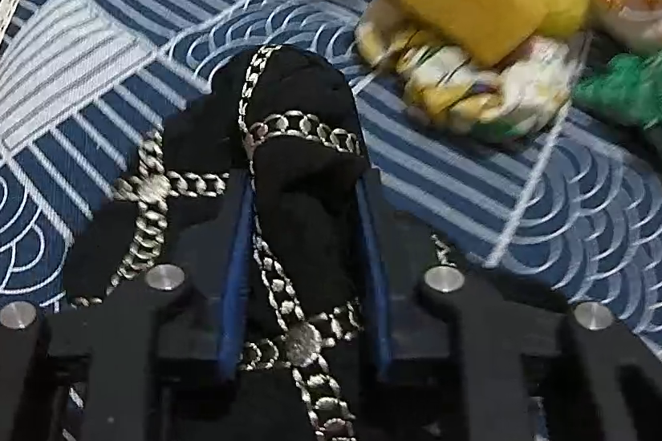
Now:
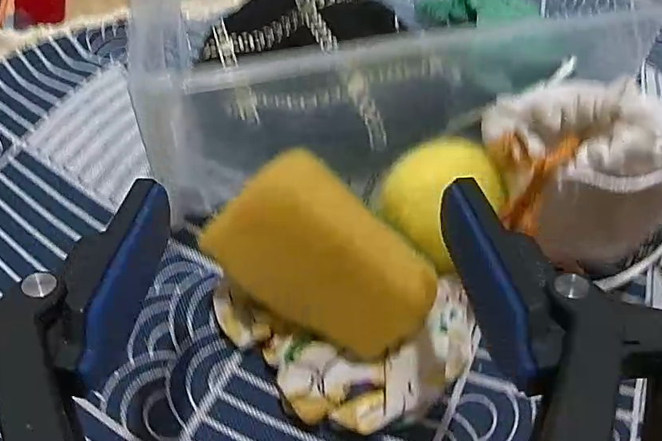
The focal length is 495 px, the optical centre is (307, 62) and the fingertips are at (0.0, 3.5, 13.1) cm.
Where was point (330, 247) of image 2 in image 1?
out of view
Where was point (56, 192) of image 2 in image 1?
out of view
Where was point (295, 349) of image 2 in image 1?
[428, 54]
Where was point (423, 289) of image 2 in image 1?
[535, 10]
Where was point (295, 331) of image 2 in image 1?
[430, 40]
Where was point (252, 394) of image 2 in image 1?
[381, 106]
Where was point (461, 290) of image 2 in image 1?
[557, 49]
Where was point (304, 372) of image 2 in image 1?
[436, 69]
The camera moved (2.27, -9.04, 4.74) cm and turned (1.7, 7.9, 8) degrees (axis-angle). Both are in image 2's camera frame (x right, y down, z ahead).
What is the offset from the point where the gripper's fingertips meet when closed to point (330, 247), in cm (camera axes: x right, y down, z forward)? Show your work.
Match in image 1: out of view, so can't triangulate
Estimated depth: about 12.9 cm
Right of the camera: about 0.6 cm
Down from the camera: about 5.1 cm
Offset = (right, down, depth) - fingertips = (0.6, 5.1, 12.9) - (0.0, 3.5, 13.1) = (0.6, 1.6, -0.2) cm
Would the fingertips close on that exact spot? maybe
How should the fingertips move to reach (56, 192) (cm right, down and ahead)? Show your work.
Match in image 1: out of view, so can't triangulate
Estimated depth: about 19.4 cm
Right of the camera: about -11.2 cm
Down from the camera: about 5.8 cm
Offset = (right, down, depth) - fingertips = (-11.2, 5.8, 19.4) - (0.0, 3.5, 13.1) = (-11.2, 2.3, 6.3) cm
Would the fingertips close on that exact spot? no
